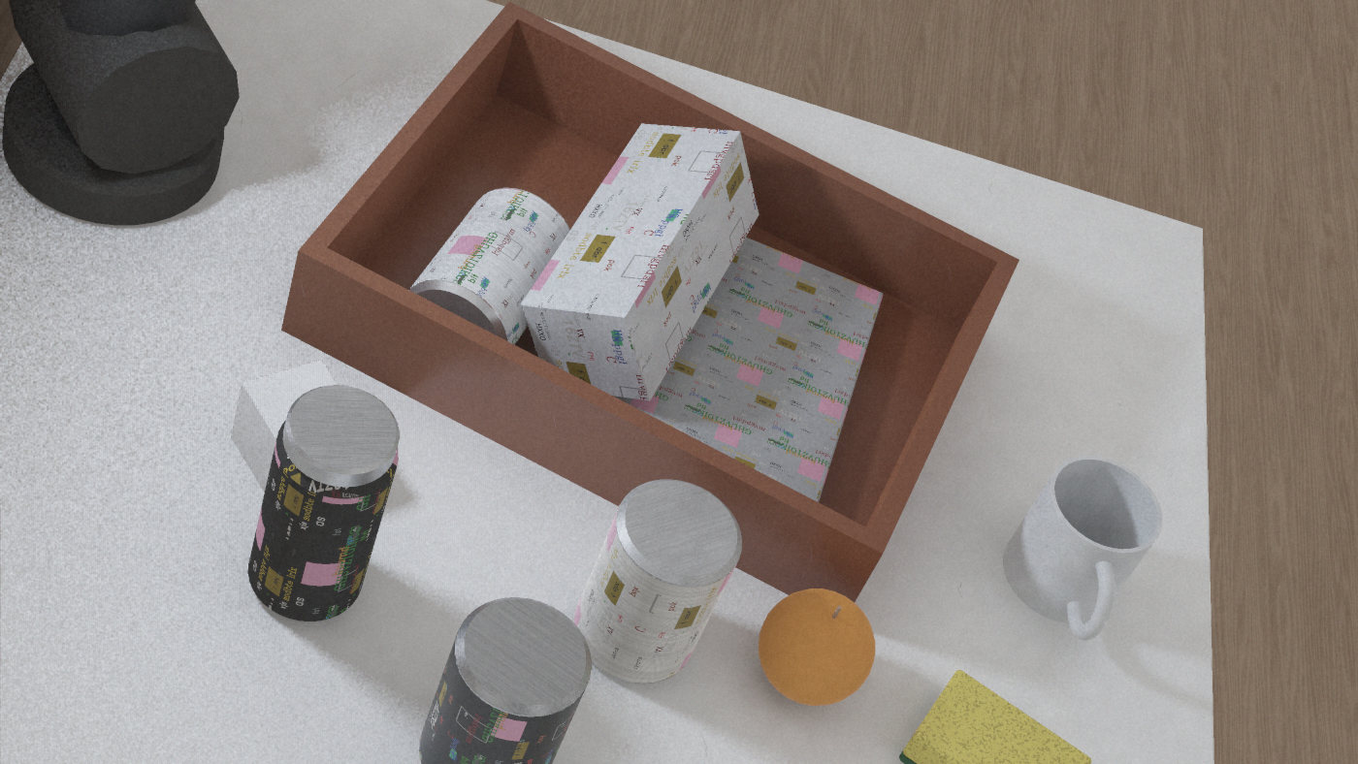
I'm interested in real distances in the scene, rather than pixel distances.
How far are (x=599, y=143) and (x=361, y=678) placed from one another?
0.492m

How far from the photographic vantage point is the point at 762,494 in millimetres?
1338

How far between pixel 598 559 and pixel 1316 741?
4.086 feet

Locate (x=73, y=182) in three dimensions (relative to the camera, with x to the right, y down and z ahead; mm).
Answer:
(-381, -126, 1401)

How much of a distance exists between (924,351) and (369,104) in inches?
16.84

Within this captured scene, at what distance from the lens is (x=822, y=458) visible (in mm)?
1440

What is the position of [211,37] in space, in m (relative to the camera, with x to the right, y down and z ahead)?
(-0.291, -0.215, 1.385)

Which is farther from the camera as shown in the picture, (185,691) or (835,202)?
(835,202)

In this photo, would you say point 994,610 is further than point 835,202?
No

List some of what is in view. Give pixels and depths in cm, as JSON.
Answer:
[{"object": "can", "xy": [507, 686], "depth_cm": 115.5}]

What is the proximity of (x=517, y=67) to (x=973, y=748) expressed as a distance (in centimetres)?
59.1

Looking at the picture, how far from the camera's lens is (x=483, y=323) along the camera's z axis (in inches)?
54.39

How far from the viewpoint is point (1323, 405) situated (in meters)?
2.615

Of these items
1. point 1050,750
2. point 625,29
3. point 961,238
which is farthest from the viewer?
point 625,29

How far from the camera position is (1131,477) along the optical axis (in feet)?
4.678

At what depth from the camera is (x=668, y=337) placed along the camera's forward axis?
4.670 feet

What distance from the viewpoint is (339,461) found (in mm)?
1176

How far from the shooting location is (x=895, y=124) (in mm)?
2733
